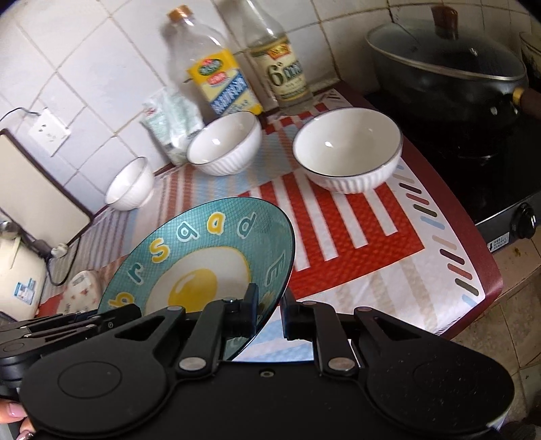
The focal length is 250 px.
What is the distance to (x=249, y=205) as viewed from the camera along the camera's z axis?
217 millimetres

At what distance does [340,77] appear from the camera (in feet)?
1.341

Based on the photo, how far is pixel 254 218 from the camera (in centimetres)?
20.8

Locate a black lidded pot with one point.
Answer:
(450, 74)

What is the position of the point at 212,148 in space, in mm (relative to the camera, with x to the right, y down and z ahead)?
(-87, -138, 382)

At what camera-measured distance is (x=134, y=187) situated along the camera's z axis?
39.6 cm

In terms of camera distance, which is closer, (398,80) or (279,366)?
(279,366)

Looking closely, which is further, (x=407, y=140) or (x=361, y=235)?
(x=407, y=140)

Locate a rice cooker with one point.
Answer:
(17, 271)

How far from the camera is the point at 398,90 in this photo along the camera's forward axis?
0.865 ft

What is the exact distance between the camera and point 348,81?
414mm

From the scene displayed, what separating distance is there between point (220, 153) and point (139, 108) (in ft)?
0.669

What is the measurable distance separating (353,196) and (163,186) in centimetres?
35.4

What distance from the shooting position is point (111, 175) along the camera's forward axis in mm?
497

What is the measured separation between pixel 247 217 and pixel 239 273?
0.050m

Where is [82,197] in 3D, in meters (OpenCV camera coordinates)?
(-0.475, -0.097, 0.520)

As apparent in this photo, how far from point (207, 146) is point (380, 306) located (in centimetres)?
33.5

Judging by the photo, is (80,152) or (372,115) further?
(80,152)

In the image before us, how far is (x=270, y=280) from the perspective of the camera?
0.162m
